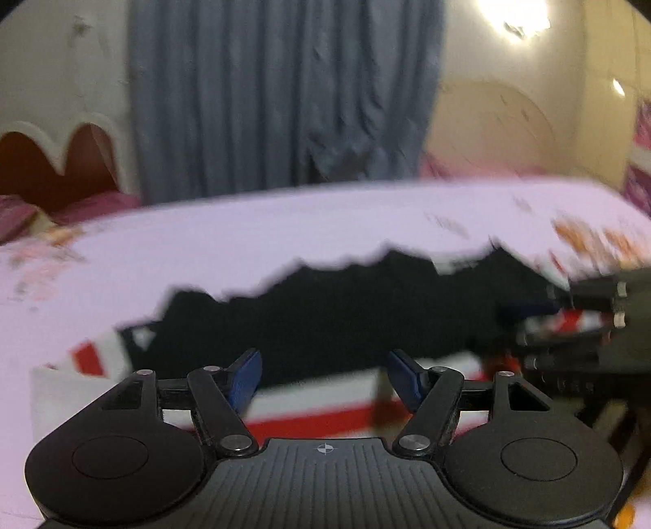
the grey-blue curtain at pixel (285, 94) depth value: 1.157 m
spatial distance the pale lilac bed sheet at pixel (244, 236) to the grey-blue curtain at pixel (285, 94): 1.171 m
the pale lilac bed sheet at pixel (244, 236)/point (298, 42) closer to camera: The pale lilac bed sheet at pixel (244, 236)
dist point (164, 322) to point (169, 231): 0.159 m
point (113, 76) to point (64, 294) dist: 1.370 m
